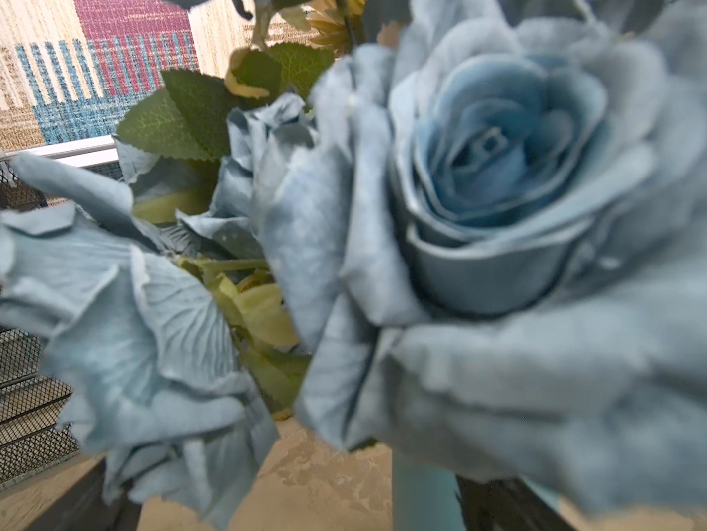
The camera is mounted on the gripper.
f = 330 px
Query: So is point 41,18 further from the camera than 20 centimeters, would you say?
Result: yes
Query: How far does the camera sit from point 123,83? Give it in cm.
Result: 39.2
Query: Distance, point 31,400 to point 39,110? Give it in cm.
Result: 35.8
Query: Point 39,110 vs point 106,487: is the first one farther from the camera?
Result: yes
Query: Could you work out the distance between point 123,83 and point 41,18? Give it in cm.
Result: 9.5
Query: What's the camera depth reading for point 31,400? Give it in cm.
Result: 39.3
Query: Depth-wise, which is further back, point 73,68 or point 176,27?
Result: point 176,27
